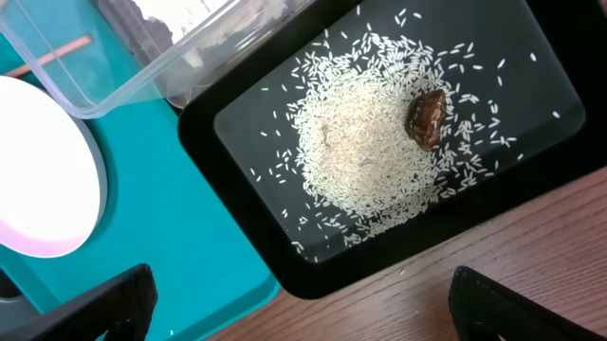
**Question:** Estimate the left/right move needed to align the gripper with the black tray at (563, 162).
**Answer:** right by 18.4 centimetres

**Question:** How far should I advance the hand so its fingertips are level with the black tray at (563, 162)?
**Answer:** 12.6 centimetres

